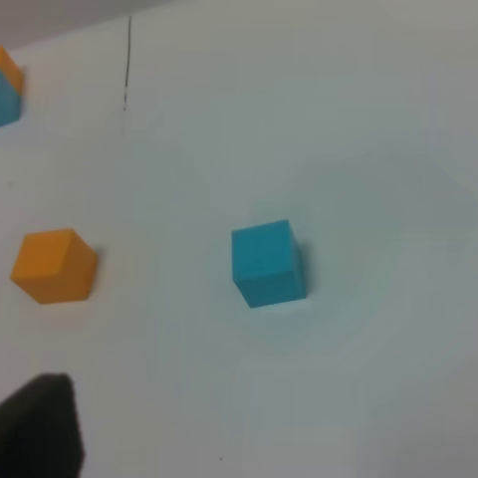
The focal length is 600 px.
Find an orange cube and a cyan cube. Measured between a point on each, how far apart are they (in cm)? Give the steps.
Orange cube: pixel (53, 265), depth ≈ 41.7 cm
Cyan cube: pixel (269, 261), depth ≈ 36.6 cm
Offset in the image plane ≈ 14.8 cm
Depth offset = 41.7 - 36.6 = 5.1 cm
Straight-line distance = √(offset in the image plane² + depth offset²) = √(14.8² + 5.1²) = 15.7 cm
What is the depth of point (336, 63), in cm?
52.0
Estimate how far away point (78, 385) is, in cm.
39.7
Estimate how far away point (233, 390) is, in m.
0.370
